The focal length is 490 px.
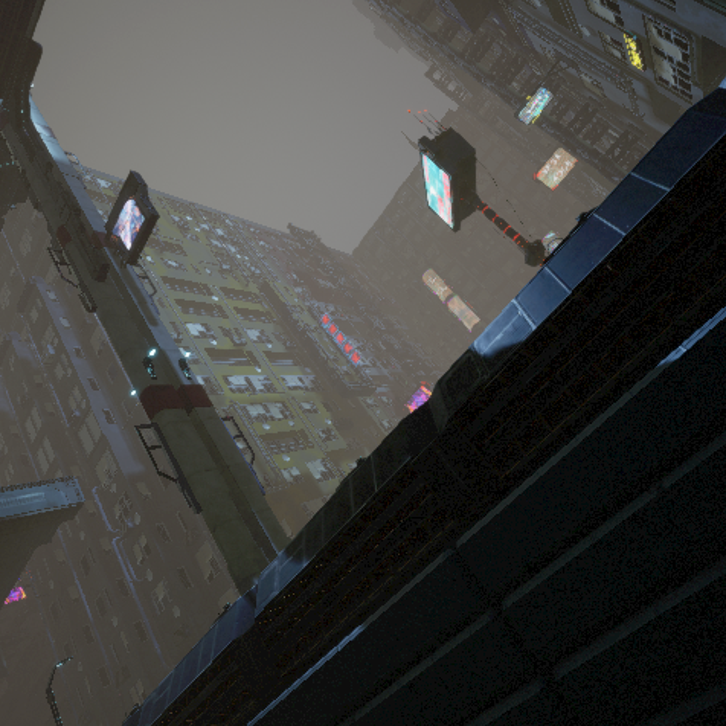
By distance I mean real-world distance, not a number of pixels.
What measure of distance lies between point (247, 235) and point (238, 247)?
472 centimetres

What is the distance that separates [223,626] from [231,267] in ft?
149

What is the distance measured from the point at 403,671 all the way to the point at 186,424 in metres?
11.5

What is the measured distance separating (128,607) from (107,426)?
11.3 m

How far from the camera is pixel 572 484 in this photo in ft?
18.8

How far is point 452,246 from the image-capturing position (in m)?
70.7

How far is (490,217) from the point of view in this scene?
1838 cm

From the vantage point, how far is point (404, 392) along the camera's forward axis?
56015 millimetres

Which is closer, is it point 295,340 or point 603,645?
point 603,645

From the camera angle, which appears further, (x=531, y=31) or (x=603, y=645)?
(x=531, y=31)

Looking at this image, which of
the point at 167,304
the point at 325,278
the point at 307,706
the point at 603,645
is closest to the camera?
the point at 603,645

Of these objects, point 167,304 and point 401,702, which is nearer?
point 401,702

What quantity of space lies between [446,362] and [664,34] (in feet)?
189

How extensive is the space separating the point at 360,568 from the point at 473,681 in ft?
8.03

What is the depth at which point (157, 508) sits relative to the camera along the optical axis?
30395 millimetres

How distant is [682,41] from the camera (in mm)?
15793

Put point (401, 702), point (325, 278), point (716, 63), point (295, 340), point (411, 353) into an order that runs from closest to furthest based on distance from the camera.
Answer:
1. point (401, 702)
2. point (716, 63)
3. point (295, 340)
4. point (411, 353)
5. point (325, 278)

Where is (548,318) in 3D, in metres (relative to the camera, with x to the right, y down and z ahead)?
(2.53, -0.61, 6.47)

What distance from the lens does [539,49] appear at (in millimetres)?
27648

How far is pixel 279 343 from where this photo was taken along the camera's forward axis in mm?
47316

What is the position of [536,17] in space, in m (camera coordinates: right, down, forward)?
(8.61, -17.10, 23.69)

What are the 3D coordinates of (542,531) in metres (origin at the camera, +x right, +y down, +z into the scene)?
(2.25, 2.11, 5.94)

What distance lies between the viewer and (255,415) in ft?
123
